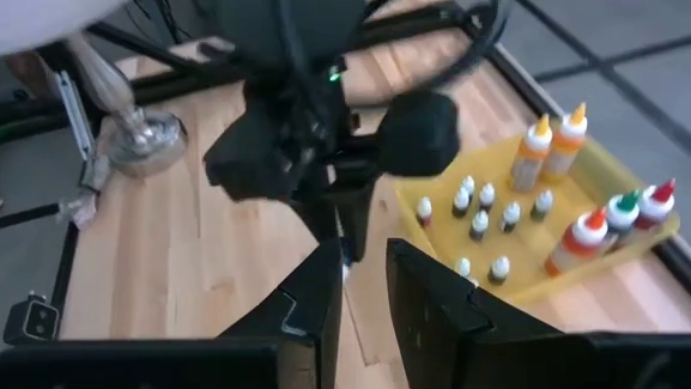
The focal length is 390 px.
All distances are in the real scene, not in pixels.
Input: How far would I have to move to get from point 123,115 to point 617,16 in a straight line?
Output: Straight line: 263.3 cm.
Input: Let me know the depth of point 32,111.
Output: That's 73.9 cm.
Input: Tell me the distance from the viewpoint to point 617,16.
Output: Its depth is about 221.3 cm.
Input: Can you tell me which is farther away, point 79,213 or point 456,381?
Output: Point 79,213 is the more distant one.
Input: Where along the depth axis is point 157,174, counting from the camera?
Output: I'd estimate 62.8 cm.
Input: Using depth, how far is point 456,381 from point 79,213?
Output: Best guess: 63.7 cm.
Input: How far away does point 465,125 sit from the point where this was shot?
Output: It's roughly 62.3 cm from the lens.
